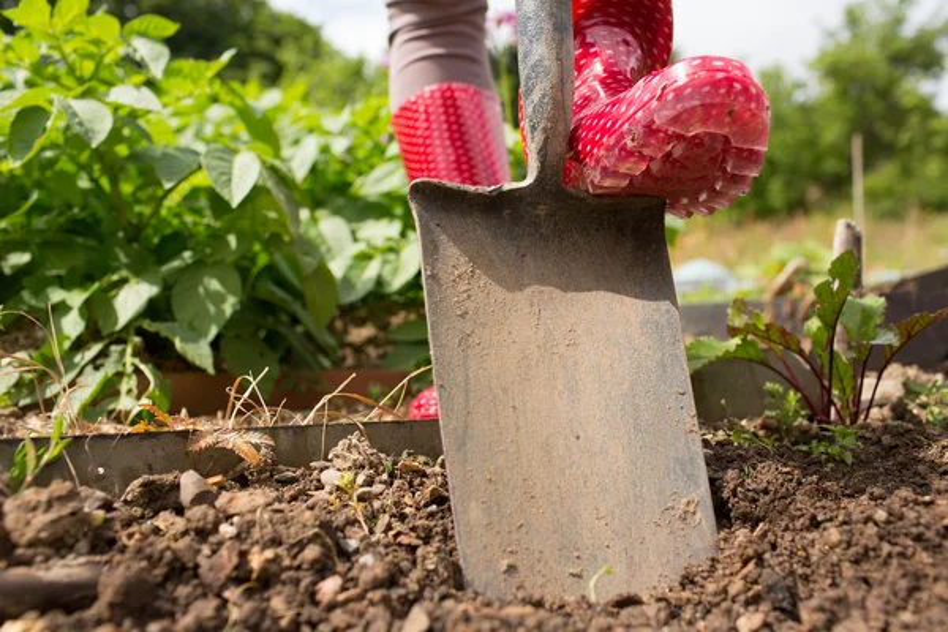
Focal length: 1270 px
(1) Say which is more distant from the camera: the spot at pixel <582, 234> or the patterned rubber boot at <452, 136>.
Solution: the patterned rubber boot at <452, 136>
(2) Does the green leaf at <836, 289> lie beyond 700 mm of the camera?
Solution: yes
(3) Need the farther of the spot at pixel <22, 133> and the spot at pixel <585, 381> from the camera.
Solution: the spot at pixel <22, 133>
